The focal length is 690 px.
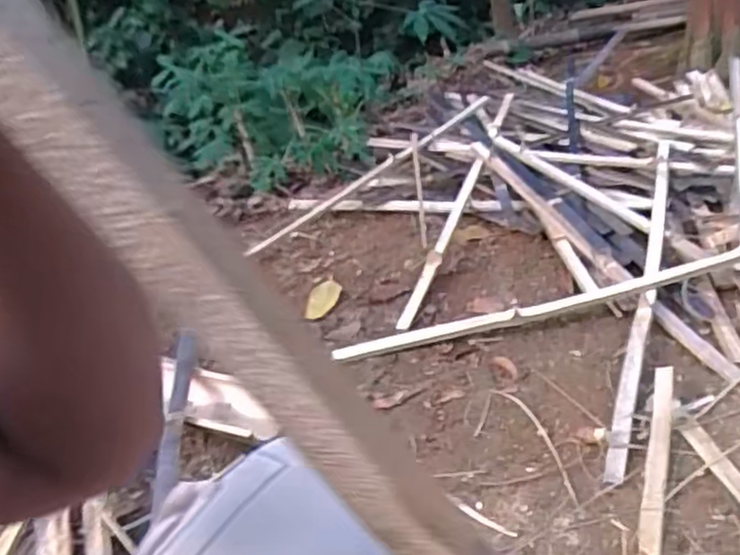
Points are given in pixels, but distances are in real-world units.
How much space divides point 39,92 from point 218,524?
0.295m

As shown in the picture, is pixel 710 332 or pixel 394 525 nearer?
pixel 394 525

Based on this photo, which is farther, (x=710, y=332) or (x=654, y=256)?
(x=654, y=256)

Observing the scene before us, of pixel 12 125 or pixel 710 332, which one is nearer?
pixel 12 125

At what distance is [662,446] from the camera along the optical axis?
0.878m

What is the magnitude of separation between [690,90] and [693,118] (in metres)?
0.146

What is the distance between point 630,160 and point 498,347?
0.587 m

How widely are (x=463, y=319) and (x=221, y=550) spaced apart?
0.860 meters

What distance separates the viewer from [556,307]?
45.71 inches

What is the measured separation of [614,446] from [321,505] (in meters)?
0.636

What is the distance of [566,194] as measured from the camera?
4.688ft

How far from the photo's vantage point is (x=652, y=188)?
1.407 m

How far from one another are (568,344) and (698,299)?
0.237 metres

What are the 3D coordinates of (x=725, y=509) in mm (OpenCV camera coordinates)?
(438, 286, 776)

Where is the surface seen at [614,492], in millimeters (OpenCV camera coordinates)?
(317, 278, 839)

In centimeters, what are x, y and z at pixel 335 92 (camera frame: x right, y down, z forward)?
(-8.7, -56.5, 221.5)

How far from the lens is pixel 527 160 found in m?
1.553

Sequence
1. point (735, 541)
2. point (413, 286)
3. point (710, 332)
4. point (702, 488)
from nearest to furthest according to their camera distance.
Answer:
1. point (735, 541)
2. point (702, 488)
3. point (710, 332)
4. point (413, 286)

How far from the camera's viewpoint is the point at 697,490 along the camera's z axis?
0.814 meters

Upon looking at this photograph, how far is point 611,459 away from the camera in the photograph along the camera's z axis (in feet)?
2.903

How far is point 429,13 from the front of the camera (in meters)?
2.057

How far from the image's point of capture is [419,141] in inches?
70.17

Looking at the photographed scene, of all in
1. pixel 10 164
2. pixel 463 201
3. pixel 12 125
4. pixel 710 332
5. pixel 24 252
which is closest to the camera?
pixel 12 125
